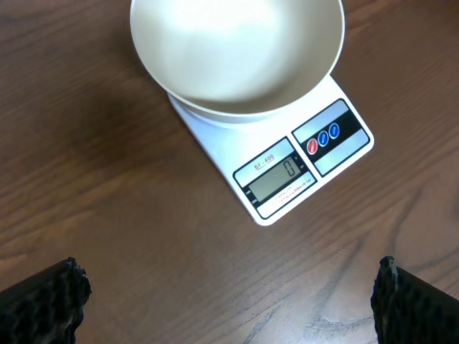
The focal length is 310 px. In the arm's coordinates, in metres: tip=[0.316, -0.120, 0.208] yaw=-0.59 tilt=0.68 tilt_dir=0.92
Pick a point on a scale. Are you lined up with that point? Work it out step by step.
Scale: at (278, 156)
Going straight down, the gripper lands at: (220, 255)
Gap right in the image: about 0.055 m
Gap up in the image: about 0.096 m
Image right, in the arm's axes = (cos(yaw), sin(yaw)) = (cos(-0.59), sin(-0.59)) = (0.831, -0.556)
Image up, in the arm's axes = (-sin(yaw), cos(yaw)) = (0.556, 0.831)
Move = gap right * image right + gap up * image up = 0.055 * (0.831, -0.556) + 0.096 * (0.556, 0.831) = (0.099, 0.049) m
New position = tip + move = (0.316, -0.120) + (0.099, 0.049) = (0.415, -0.071) m
Length of the move = sqrt(0.099^2 + 0.049^2) = 0.110 m
Lined up (within 0.02 m)? 0.110 >= 0.02, so no
